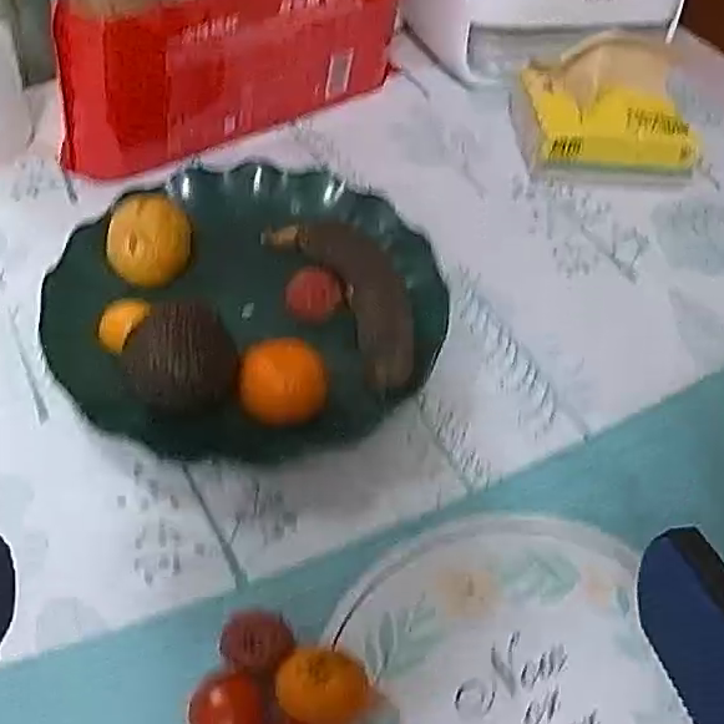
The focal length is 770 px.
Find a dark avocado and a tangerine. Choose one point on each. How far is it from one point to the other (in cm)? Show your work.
Dark avocado: pixel (180, 354), depth ≈ 37.4 cm
Tangerine: pixel (281, 381), depth ≈ 38.6 cm
Gap across the image ≈ 5.1 cm
Depth gap = 38.6 − 37.4 = 1.2 cm
Straight-line distance = √(gap across the image² + depth gap²) = √(5.1² + 1.2²) = 5.2 cm
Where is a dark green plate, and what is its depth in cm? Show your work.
Location: (57, 334)
Edge pixels: (39, 310), (451, 316)
Apparent span = √((451 − 39)² + (316 − 310)²) = 412 px
Real span ≈ 24.0 cm
Depth = focal length × real span ÷ apparent span = 770 × 24.0 ÷ 412 = 44.9 cm
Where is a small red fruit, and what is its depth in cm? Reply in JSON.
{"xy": [310, 293], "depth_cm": 43.6}
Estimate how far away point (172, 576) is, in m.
0.350
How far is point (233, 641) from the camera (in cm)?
30.8
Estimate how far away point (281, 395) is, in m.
0.385
